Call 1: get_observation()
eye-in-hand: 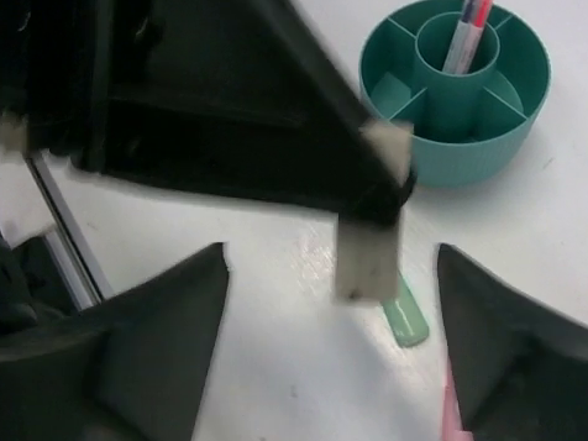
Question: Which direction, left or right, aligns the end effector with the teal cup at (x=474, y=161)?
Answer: right

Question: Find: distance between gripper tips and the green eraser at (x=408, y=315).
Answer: 0.251 m

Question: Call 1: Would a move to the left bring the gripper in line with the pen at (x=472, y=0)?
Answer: no

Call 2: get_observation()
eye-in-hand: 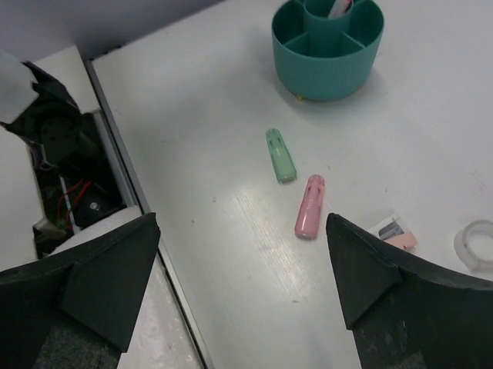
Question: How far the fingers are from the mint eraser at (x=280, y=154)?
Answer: 0.275 m

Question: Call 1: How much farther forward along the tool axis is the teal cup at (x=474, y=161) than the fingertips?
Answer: 0.177 m

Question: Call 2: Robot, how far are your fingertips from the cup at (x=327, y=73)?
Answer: 0.306 m

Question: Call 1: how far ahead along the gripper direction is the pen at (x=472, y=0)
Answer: 0.258 m

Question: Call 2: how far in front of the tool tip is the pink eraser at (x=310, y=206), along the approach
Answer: 0.138 m

